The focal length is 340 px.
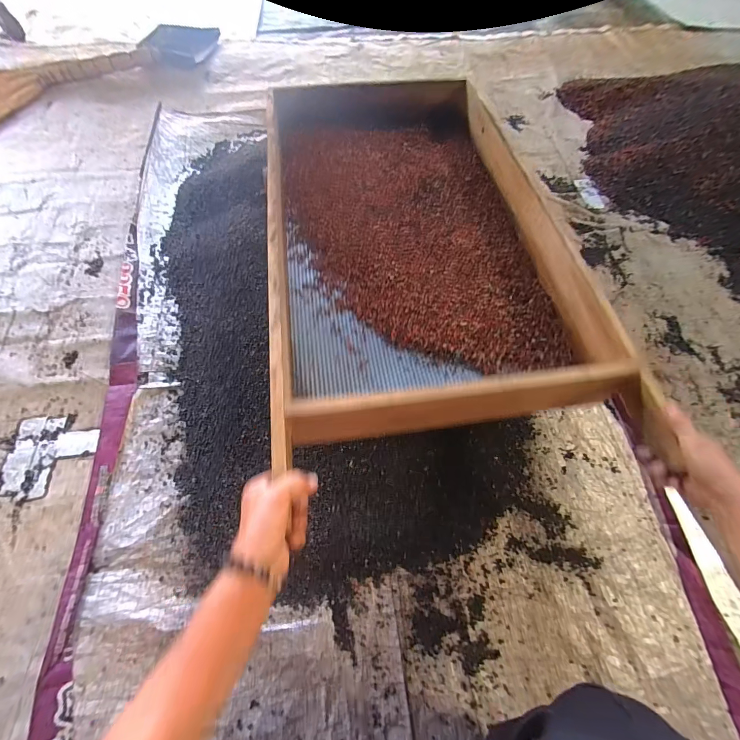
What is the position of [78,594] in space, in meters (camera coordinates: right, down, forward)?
(-0.456, 0.351, 0.539)

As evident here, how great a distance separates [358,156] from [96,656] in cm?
104.1

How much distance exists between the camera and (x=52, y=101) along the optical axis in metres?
1.09

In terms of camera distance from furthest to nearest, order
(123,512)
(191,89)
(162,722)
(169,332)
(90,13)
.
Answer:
(90,13)
(191,89)
(169,332)
(123,512)
(162,722)

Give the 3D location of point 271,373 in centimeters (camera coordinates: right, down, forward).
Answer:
(-12.5, 0.4, 43.5)

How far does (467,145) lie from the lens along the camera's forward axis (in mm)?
823

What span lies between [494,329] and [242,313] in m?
0.51

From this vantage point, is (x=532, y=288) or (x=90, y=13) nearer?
(x=532, y=288)

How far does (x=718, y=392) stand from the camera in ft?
2.34

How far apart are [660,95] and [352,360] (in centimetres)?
131.2

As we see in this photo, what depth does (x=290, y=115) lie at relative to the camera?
83.8cm

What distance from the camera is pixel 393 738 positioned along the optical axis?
0.47 m

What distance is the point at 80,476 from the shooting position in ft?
2.05

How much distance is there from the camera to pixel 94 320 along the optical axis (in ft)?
2.53

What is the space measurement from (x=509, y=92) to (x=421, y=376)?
1.24 m

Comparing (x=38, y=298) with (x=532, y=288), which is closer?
(x=532, y=288)

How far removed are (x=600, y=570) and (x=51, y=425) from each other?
102.7 cm

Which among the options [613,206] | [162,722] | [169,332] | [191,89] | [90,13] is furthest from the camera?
[90,13]

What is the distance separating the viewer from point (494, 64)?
1.27 metres

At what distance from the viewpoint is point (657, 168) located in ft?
3.14

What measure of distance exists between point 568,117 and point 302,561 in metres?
1.48

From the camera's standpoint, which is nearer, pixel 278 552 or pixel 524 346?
pixel 278 552

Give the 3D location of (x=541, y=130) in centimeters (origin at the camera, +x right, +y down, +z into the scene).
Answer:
(55.4, -77.6, 111.3)
